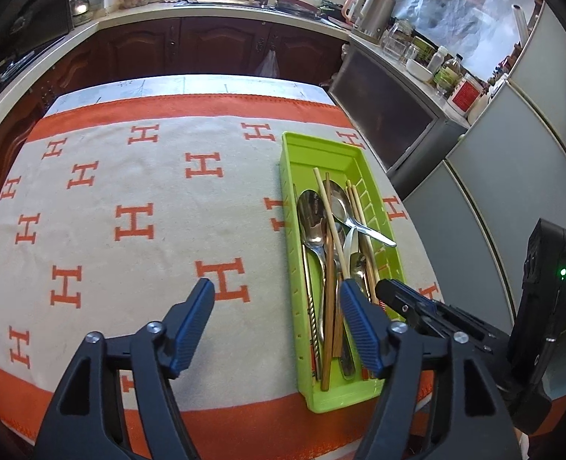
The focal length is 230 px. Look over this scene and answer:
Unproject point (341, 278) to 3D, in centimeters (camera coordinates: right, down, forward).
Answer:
(5.8, 4.9, 22.2)

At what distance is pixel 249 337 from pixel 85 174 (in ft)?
0.925

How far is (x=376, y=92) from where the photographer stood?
0.704 m

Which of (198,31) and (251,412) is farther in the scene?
(198,31)

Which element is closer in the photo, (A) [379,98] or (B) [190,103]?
(B) [190,103]

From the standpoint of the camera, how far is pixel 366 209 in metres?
0.279

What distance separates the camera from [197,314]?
0.299 feet

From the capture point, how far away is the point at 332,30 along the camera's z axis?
2.277ft

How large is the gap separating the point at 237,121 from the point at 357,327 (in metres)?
0.331

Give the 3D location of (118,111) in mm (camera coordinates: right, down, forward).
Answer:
(-280, -198, 275)

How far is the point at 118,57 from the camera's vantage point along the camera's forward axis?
0.528 metres

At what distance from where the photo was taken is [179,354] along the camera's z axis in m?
0.068

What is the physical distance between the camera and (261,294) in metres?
0.212

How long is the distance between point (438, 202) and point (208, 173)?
633 mm

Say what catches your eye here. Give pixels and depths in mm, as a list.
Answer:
- green tray [323, 401]: 146 mm

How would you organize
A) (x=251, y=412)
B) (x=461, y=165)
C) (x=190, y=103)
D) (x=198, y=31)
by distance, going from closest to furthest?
1. (x=251, y=412)
2. (x=190, y=103)
3. (x=461, y=165)
4. (x=198, y=31)

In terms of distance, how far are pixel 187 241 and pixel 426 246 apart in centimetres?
67.7

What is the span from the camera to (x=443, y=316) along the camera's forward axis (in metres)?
0.145
